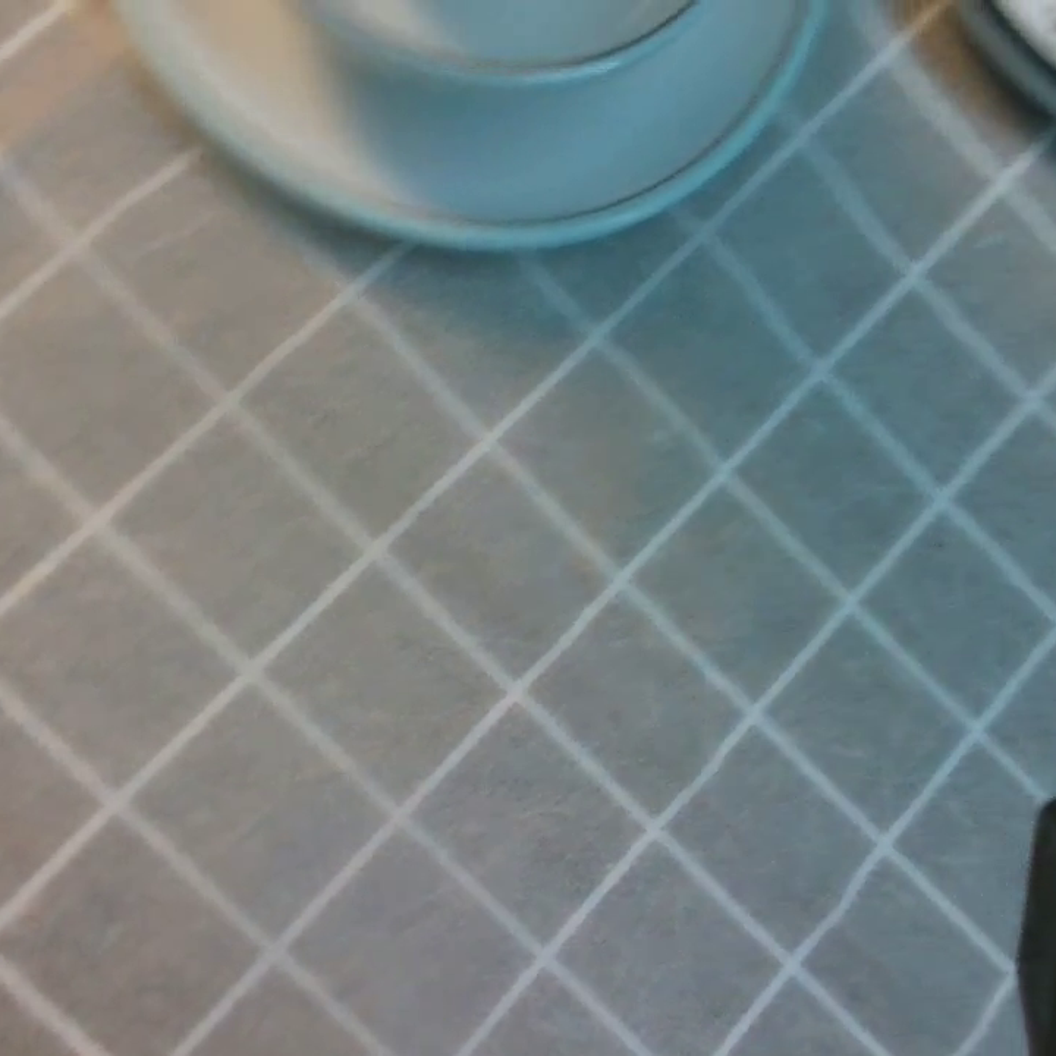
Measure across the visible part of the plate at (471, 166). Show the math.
True size ≈ 13.5 cm
Opposite edges: (197, 124), (763, 124)
Apparent size = 763 - 197 = 566 px
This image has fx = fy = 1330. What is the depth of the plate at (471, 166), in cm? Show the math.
Depth = focal length × true size / apparent size = 1330 × 13.5 / 566 = 31.7 cm
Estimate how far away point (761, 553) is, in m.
0.344
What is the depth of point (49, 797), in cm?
29.5
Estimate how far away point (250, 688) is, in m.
0.308
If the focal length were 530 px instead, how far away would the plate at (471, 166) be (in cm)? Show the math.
Depth = focal length × true size / apparent size = 530 × 13.5 / 566 = 12.6 cm
